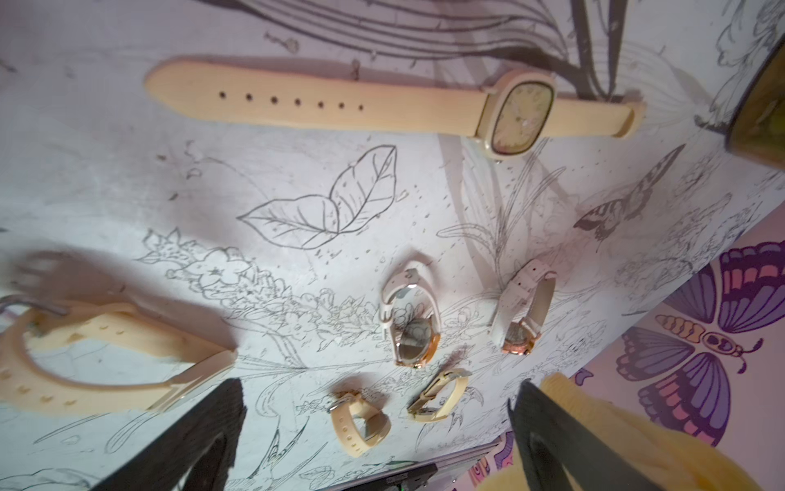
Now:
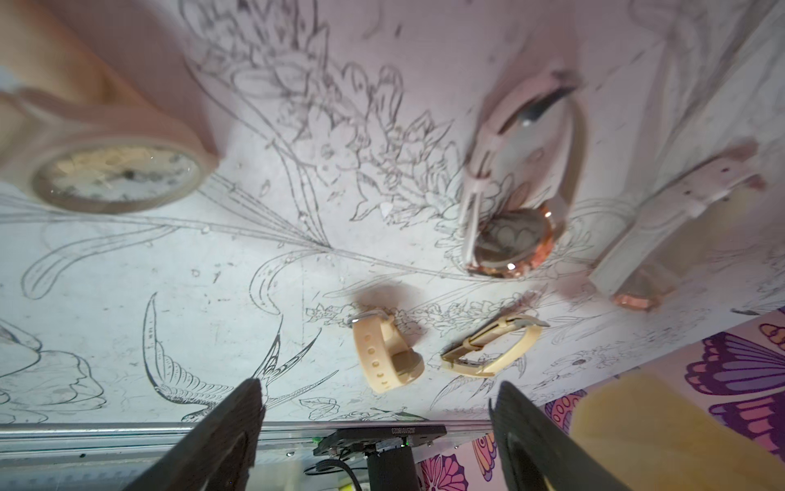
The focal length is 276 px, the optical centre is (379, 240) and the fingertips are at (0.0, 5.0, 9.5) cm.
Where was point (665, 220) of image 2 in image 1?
[511, 302]
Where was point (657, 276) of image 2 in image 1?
[531, 326]
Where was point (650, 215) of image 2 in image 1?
[505, 298]
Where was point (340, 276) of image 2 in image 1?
[316, 381]
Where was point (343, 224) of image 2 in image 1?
[313, 354]
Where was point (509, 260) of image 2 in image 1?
[418, 356]
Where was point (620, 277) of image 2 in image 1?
[502, 335]
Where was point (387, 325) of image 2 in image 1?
[356, 403]
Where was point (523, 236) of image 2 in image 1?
[427, 332]
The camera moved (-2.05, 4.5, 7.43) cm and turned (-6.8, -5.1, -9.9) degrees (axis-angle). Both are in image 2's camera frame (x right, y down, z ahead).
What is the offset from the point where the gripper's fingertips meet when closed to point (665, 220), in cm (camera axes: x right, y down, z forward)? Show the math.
Same point in image 1: (511, 302)
Lens distortion: small
With the camera's turn undone = (511, 302) rotated by (6.8, 5.1, 9.9) degrees = (528, 295)
Disparity in x = 528 − 665 = -137 px
Pixels from centre = 528 − 379 = 149 px
Depth = (focal length × move right − pixels from centre × move ahead) / disparity = (276 × (-2.05) − 149 × 7.43) / (-137) = (-565.8 − 1107.07) / (-137) = -1672.87 / (-137) = 12.2 cm
Right of the camera = (x − centre x) × depth / focal length = (665 − 379) × 12.2 / 276 = 12.6 cm
Down from the camera = (y − centre y) × depth / focal length = (220 − 240) × 12.2 / 276 = -0.9 cm
From the fingertips = (right, down, depth) − fingertips = (12.6, -0.9, 12.2) − (0.0, 5.0, 9.5) = (12.6, -5.9, 2.7) cm
Is that point where the fingertips would close? no
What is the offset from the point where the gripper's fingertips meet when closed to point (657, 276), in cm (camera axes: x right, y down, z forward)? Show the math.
Same point in image 1: (531, 326)
Lens distortion: small
With the camera's turn undone = (531, 326) rotated by (6.8, 5.1, 9.9) degrees = (543, 322)
Disparity in x = 543 − 657 = -114 px
Pixels from centre = 543 − 379 = 164 px
Depth = (focal length × move right − pixels from centre × move ahead) / disparity = (276 × (-2.05) − 164 × 7.43) / (-114) = (-565.8 − 1218.52) / (-114) = -1784.32 / (-114) = 15.7 cm
Right of the camera ≈ 15.9 cm
Down from the camera ≈ 1.9 cm
From the fingertips = (right, down, depth) − fingertips = (15.9, 1.9, 15.7) − (0.0, 5.0, 9.5) = (15.9, -3.1, 6.2) cm
Is that point where the fingertips would close? no
